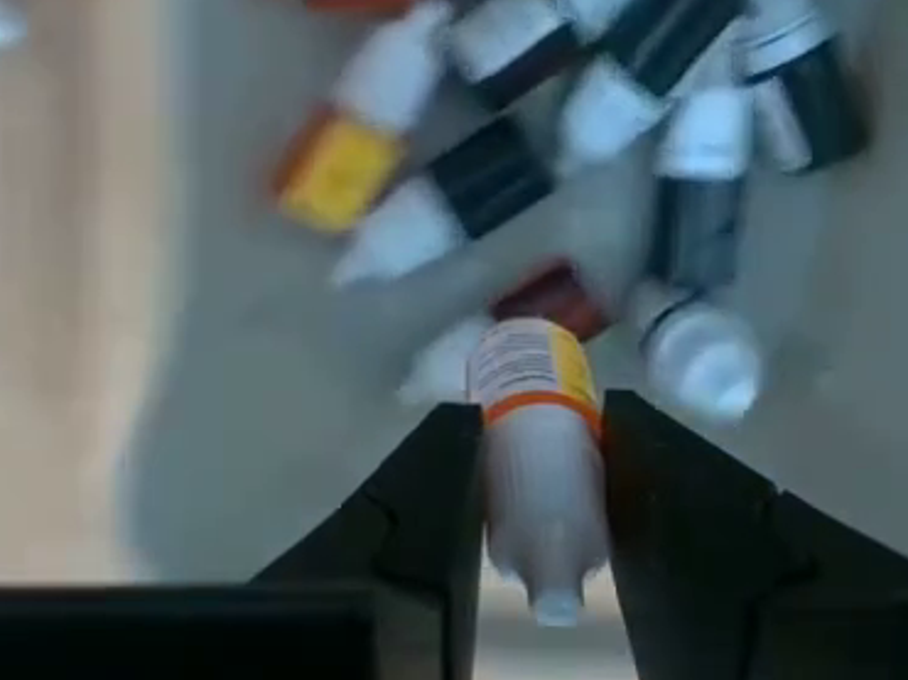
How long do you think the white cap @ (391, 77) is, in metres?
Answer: Roughly 0.026 m at its longest.
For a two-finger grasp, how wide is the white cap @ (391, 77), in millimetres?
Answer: I'd put it at 17 mm.
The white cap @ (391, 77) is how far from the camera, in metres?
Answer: The depth is 0.152 m.
